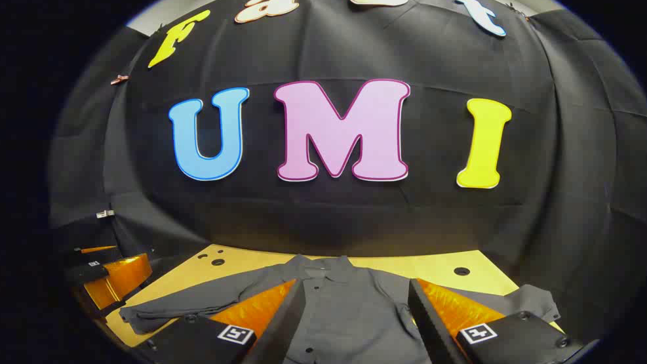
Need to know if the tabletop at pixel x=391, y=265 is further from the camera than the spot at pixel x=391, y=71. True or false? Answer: True.
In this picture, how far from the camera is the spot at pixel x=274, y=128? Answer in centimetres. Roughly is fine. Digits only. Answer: 57
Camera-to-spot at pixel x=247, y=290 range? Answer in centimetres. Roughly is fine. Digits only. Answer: 51
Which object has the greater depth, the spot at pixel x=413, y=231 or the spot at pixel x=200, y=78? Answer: spot at pixel x=413, y=231
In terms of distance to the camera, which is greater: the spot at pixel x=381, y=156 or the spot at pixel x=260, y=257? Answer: spot at pixel x=260, y=257
